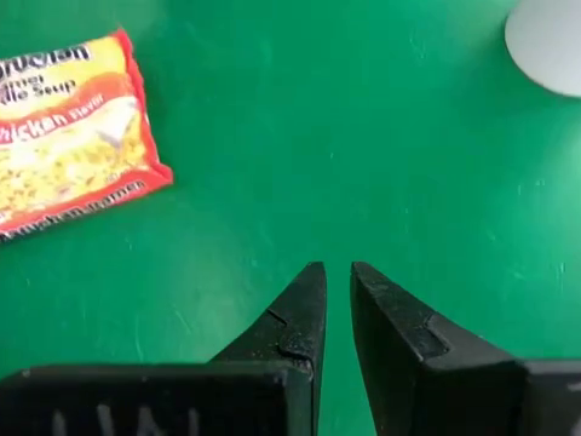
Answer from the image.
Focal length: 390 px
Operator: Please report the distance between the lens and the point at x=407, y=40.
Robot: 29.0cm.
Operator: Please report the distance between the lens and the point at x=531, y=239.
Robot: 24.2cm.
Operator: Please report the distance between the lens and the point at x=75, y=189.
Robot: 24.0cm.
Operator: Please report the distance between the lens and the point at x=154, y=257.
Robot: 24.8cm.
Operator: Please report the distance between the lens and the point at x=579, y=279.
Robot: 23.3cm.
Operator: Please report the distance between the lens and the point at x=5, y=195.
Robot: 23.8cm.
